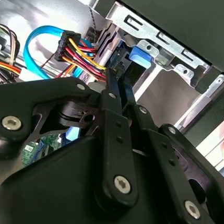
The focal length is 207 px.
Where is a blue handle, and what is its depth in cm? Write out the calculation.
Position in the image: (139, 56)
Opposite edges: (130, 51), (151, 63)
Apparent size = sqrt((151 - 130)^2 + (63 - 51)^2) = 24 px
Physical size ≈ 1.7 cm
Depth = focal length * physical size / apparent size = 207 * 1.7 / 24 = 14.7 cm
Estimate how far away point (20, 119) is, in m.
0.074
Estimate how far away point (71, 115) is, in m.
0.113
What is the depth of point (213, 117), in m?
0.160
